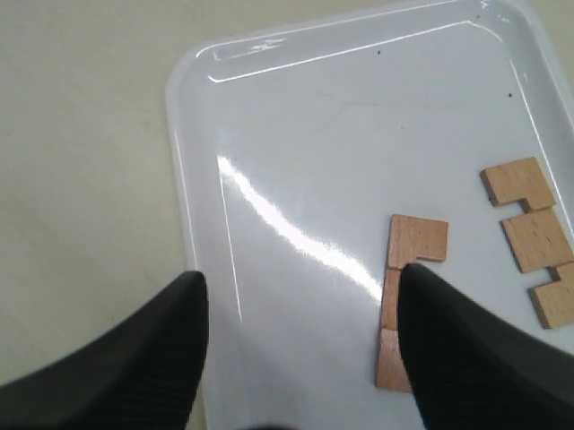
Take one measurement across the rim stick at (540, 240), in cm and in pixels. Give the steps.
Physical span ≈ 2.6 cm
Edges: (512, 252), (563, 231)
Span in the image = √((563 - 512)² + (252 - 231)²) = 55 px
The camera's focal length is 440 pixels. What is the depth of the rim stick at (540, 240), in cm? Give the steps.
Depth = focal length · physical span / span in the image = 440 · 2.6 / 55 = 20.8 cm
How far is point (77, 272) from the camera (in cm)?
21.2
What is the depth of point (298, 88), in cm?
23.4
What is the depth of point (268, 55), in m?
0.24
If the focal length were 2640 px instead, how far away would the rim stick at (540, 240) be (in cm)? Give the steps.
Depth = focal length · physical span / span in the image = 2640 · 2.6 / 55 = 124.8 cm
